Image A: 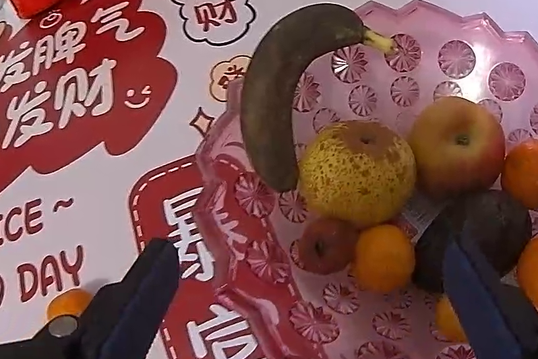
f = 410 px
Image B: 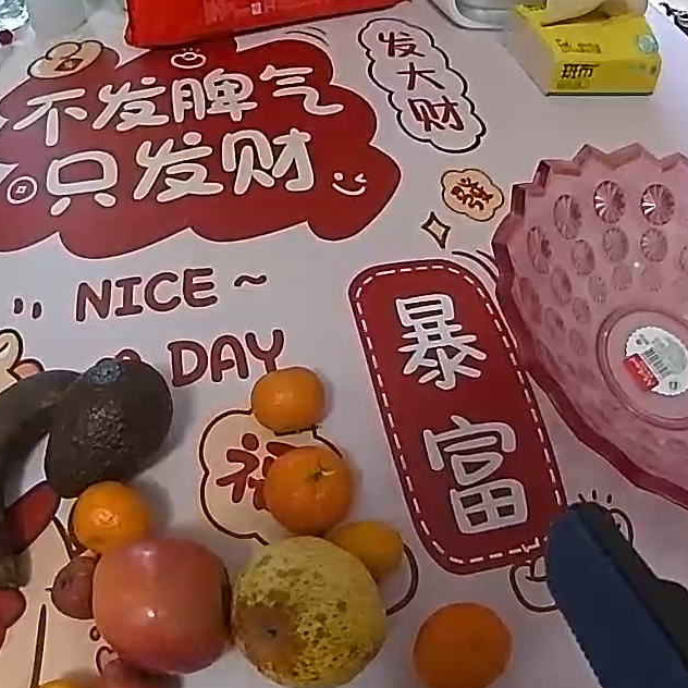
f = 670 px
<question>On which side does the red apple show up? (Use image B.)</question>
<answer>left</answer>
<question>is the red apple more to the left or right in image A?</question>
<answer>right</answer>
